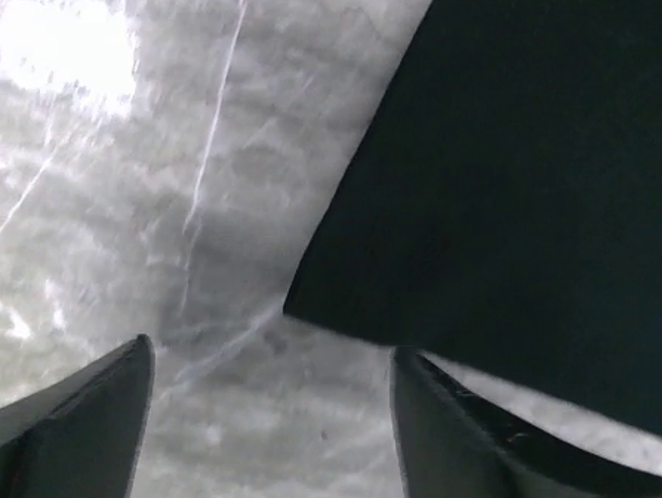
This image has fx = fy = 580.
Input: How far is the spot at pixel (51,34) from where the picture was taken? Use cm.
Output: The spot at pixel (51,34) sits about 12.0 cm away.
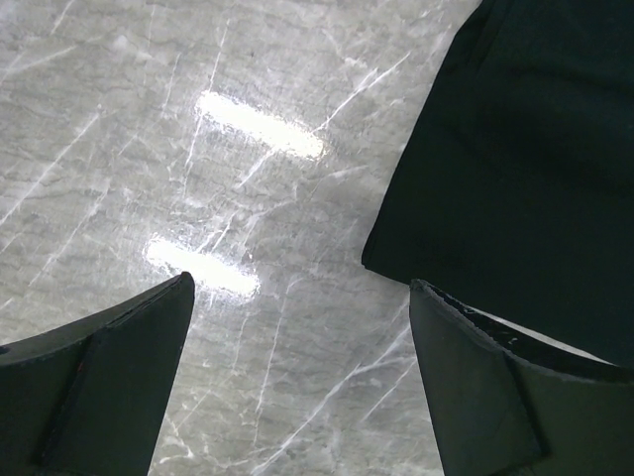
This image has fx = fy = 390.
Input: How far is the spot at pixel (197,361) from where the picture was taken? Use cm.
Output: The spot at pixel (197,361) sits about 26.0 cm away.
